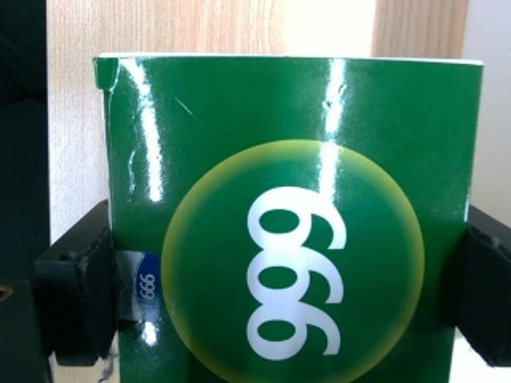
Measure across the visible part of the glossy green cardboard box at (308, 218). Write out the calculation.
Actual size ≈ 7.7 cm
Endpoints: (111, 217), (464, 219)
Size in the image = √((464 − 111)² + (219 − 217)²) = 353 px
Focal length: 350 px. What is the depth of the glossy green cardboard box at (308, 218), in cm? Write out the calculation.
Depth = focal length × actual size ÷ size in the image = 350 × 7.7 ÷ 353 = 7.6 cm
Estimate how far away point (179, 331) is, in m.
0.078
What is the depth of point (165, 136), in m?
0.071
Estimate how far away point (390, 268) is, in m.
0.076
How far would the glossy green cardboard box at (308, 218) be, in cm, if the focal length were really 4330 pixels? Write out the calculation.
Depth = focal length × actual size ÷ size in the image = 4330 × 7.7 ÷ 353 = 94.5 cm
